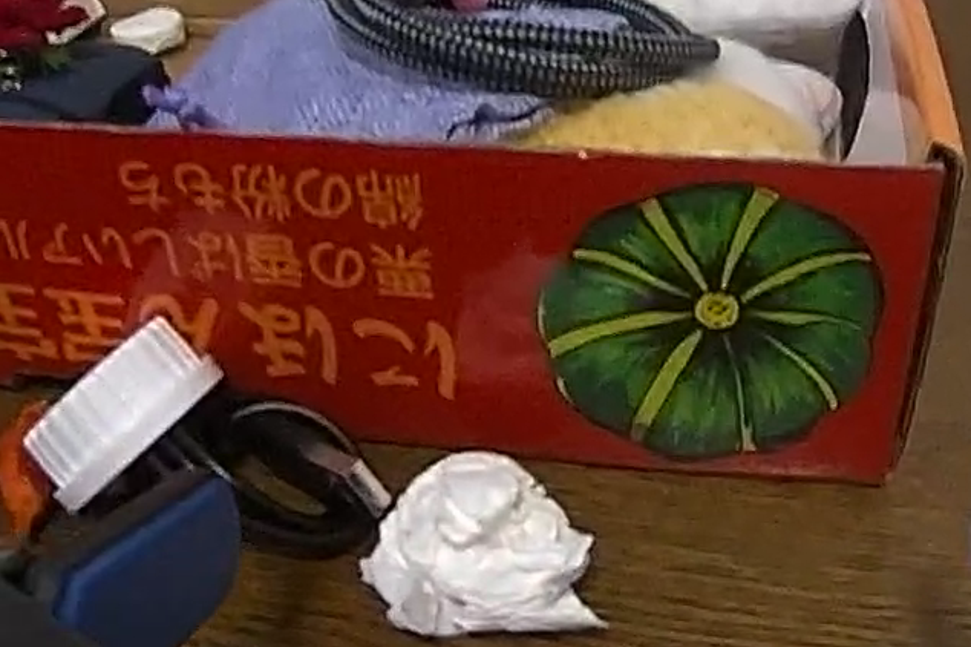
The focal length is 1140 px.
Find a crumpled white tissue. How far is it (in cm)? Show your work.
Pixel: (481, 548)
Endpoints: (371, 551), (591, 537)
Span in the image = √((591 − 371)² + (551 − 537)²) = 220 px
Actual span ≈ 3.7 cm
Depth = focal length × actual span / span in the image = 1140 × 3.7 / 220 = 19.2 cm
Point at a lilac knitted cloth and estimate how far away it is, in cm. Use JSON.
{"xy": [320, 65], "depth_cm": 24.8}
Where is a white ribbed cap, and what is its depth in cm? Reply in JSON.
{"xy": [129, 394], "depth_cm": 18.7}
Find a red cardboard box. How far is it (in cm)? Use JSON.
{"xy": [305, 272], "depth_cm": 20.2}
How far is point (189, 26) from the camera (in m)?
0.430
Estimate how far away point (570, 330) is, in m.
0.202
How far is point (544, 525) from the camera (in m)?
0.185
